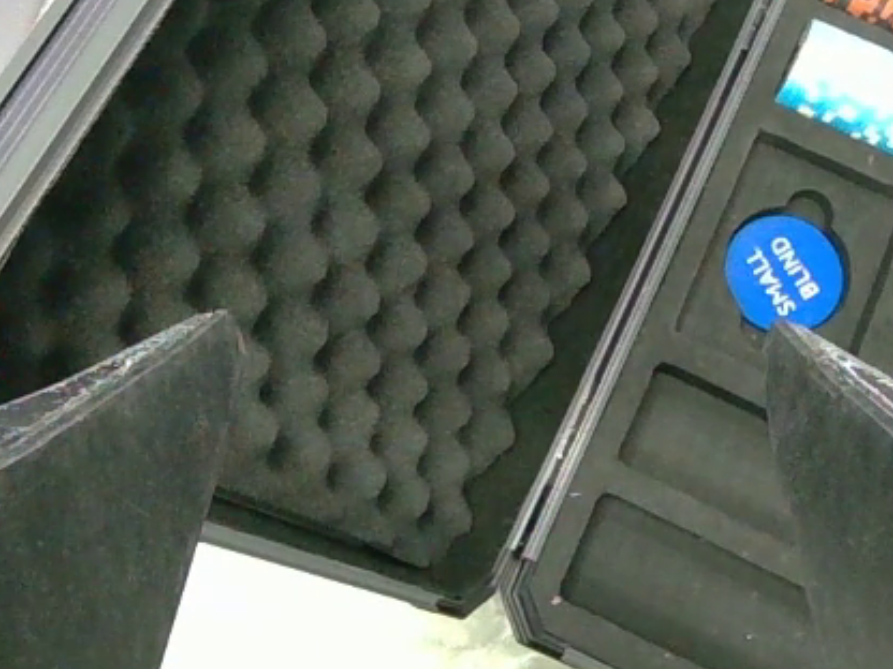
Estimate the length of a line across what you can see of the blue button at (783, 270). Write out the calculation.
Real size ≈ 4.8 cm
Edge pixels: (726, 273), (844, 267)
Apparent size = √((844 - 726)² + (273 - 267)²) = 118 px
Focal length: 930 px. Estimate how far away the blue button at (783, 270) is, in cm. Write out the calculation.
Depth = focal length · real size / apparent size = 930 · 4.8 / 118 = 37.8 cm
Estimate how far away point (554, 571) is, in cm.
32.3
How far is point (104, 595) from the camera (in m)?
0.104
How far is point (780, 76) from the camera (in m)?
0.377
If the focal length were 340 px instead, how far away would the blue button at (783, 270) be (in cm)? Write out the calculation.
Depth = focal length · real size / apparent size = 340 · 4.8 / 118 = 13.8 cm
